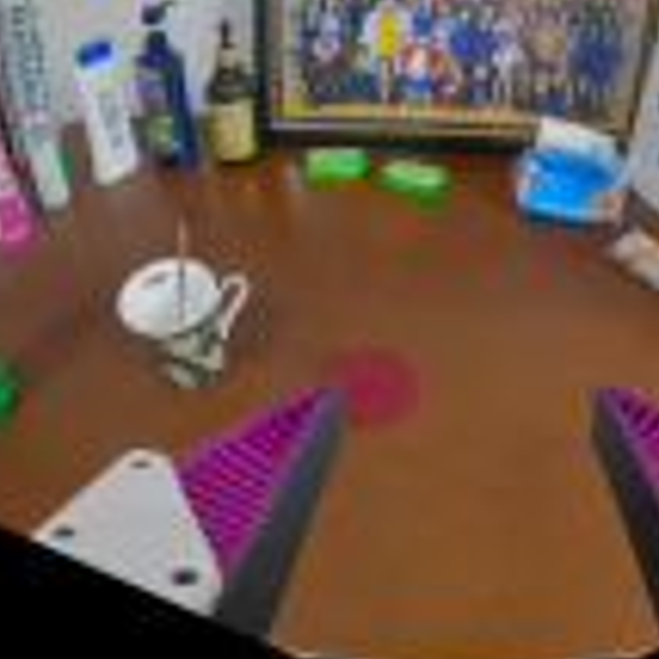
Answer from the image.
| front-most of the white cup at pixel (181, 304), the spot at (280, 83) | white cup at pixel (181, 304) |
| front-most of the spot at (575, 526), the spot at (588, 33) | spot at (575, 526) |
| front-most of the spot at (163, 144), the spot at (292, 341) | spot at (292, 341) |
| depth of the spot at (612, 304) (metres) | 0.538 |
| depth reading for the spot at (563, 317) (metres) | 0.535 |
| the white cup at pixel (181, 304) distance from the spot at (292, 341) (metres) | 0.116 |
